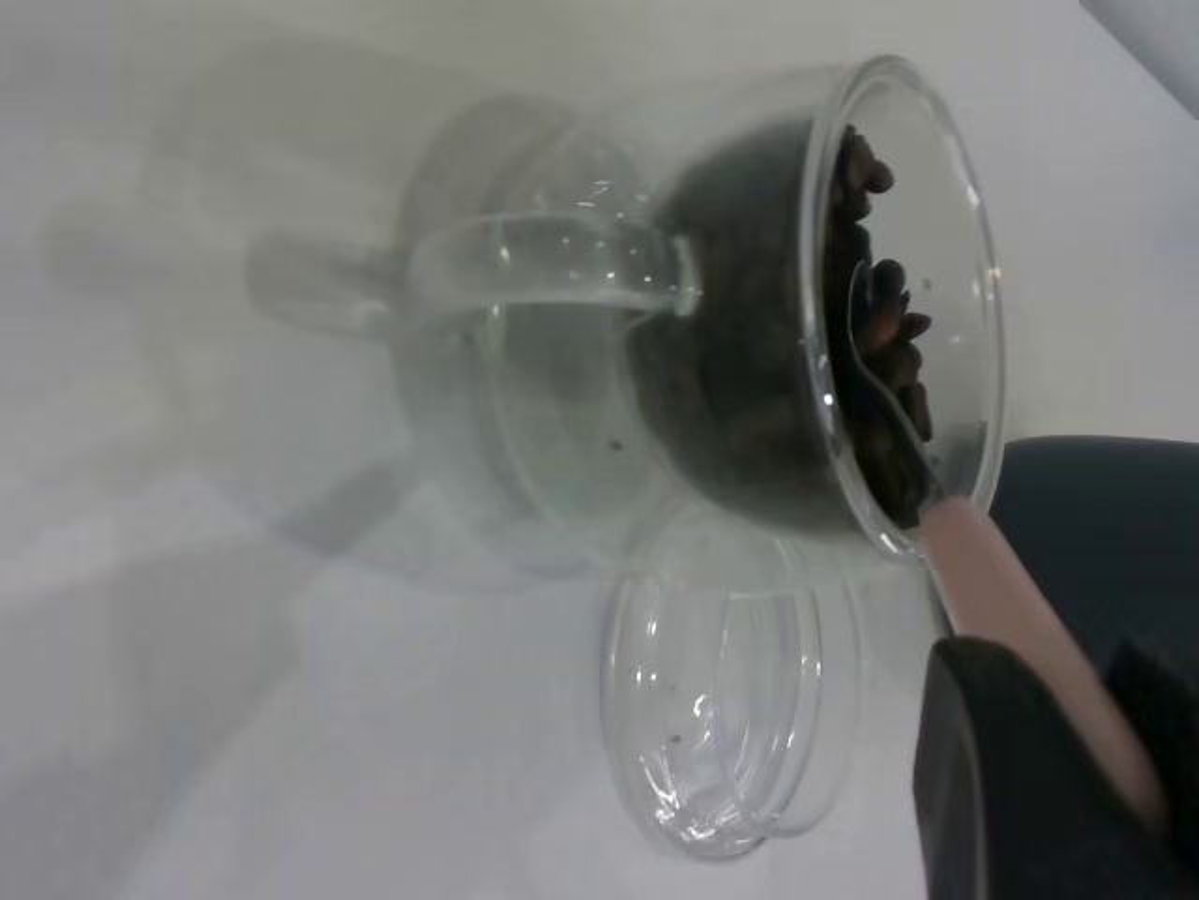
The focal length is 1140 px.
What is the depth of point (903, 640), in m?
0.387
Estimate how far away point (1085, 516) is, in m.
0.365
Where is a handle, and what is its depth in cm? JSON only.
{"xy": [514, 257], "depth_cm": 16.8}
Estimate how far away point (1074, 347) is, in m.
0.554
